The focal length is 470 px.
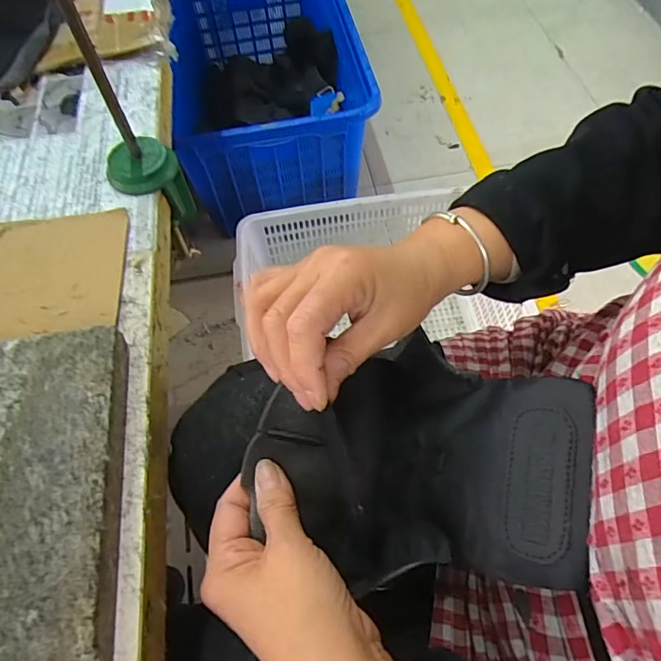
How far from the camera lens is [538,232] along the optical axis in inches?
11.76

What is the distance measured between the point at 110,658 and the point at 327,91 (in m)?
1.41

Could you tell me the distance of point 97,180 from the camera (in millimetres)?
429

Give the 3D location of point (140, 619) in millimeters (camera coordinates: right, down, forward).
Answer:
(-106, 161, 262)

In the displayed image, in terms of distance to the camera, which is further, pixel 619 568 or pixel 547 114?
pixel 547 114

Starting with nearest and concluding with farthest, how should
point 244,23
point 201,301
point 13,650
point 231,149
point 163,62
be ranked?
point 13,650 < point 163,62 < point 231,149 < point 201,301 < point 244,23

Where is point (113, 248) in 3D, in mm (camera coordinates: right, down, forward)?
(-179, -67, 386)

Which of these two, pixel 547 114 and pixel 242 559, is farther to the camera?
pixel 547 114

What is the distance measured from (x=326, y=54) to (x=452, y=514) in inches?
56.25

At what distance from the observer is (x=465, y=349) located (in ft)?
1.34

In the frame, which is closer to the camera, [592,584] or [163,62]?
[592,584]

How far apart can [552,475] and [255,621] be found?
0.531 feet

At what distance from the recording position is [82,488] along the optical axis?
0.884ft

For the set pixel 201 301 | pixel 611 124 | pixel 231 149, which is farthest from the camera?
pixel 201 301

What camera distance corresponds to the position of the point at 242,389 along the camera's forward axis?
0.37m

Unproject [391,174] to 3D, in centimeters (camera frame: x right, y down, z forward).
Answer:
(18.8, -47.8, 144.5)

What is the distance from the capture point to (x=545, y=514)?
22.9 centimetres

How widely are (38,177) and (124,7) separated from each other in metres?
0.28

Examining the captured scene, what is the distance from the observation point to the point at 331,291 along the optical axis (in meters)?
0.25

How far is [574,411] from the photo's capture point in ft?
0.76

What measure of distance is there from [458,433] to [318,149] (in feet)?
3.15

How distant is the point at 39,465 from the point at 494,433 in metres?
0.26

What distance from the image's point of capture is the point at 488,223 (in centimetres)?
30.2
